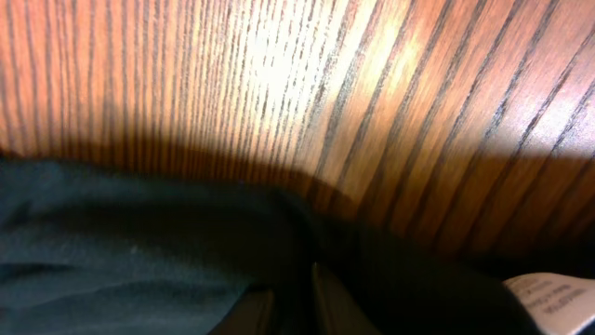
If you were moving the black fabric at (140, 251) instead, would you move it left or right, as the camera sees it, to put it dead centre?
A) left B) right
B
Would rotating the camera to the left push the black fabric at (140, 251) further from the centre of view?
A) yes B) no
B
